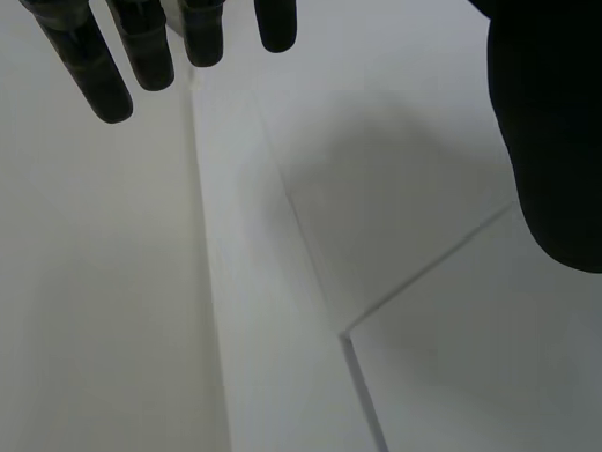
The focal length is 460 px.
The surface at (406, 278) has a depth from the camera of 15.1 inches.
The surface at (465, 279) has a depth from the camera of 13.7 inches.
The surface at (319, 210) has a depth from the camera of 18.5 inches.
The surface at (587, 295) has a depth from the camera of 11.5 inches.
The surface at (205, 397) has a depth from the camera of 21.4 inches.
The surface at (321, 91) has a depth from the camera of 20.4 inches.
